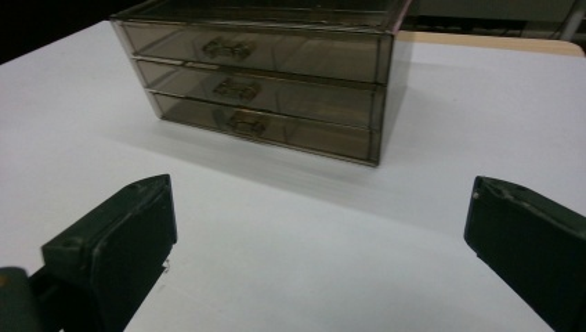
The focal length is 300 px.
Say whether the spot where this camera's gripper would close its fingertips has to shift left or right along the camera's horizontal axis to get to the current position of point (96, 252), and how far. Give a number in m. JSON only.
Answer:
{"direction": "left", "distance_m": 0.046}

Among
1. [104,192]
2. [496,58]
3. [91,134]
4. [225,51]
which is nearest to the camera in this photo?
[225,51]

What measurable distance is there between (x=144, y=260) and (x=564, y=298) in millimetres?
94

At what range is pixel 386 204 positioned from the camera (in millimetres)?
211

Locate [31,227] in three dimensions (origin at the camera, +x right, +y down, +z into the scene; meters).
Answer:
(-0.202, 0.048, 0.230)

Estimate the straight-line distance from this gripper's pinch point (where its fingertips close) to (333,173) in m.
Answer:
0.127

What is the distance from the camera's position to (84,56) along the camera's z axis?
1.564ft

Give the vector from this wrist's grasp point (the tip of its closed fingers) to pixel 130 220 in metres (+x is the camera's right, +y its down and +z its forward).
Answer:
(-0.044, 0.006, -0.047)

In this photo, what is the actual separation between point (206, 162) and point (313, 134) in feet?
0.317

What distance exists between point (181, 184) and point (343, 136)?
0.136 meters

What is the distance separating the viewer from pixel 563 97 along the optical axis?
0.276 metres

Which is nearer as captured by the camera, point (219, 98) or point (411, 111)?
point (219, 98)

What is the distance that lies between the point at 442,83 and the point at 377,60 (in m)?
0.172

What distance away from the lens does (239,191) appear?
23.4cm

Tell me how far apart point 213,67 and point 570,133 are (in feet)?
0.958

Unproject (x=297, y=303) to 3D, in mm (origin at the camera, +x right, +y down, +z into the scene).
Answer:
(3, 78, 169)

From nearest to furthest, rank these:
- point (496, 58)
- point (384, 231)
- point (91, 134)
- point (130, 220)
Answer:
1. point (130, 220)
2. point (384, 231)
3. point (91, 134)
4. point (496, 58)

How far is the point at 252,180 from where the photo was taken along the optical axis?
241 millimetres

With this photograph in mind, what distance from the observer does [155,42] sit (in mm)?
249

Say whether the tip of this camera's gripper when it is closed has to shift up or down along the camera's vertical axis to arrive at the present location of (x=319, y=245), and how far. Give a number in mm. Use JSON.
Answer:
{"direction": "down", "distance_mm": 45}

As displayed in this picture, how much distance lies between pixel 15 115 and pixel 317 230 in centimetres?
39.7

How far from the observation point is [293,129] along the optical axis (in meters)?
0.244

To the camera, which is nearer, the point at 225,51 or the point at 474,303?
the point at 474,303

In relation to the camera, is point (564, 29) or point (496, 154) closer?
point (496, 154)

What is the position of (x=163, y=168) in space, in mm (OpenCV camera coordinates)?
(-113, 2, 263)

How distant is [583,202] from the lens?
0.642 feet

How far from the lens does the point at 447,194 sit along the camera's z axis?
8.33 inches
